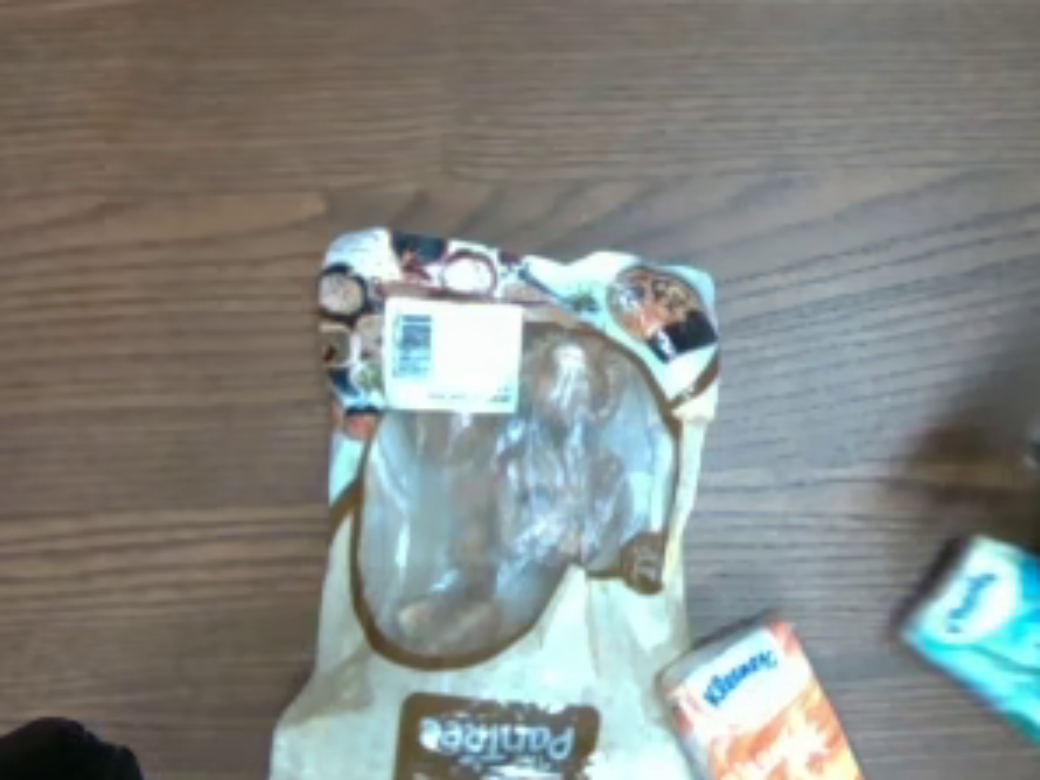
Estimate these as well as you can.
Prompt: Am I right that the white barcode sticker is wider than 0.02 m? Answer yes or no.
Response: Yes

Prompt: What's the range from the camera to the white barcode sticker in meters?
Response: 0.410 m

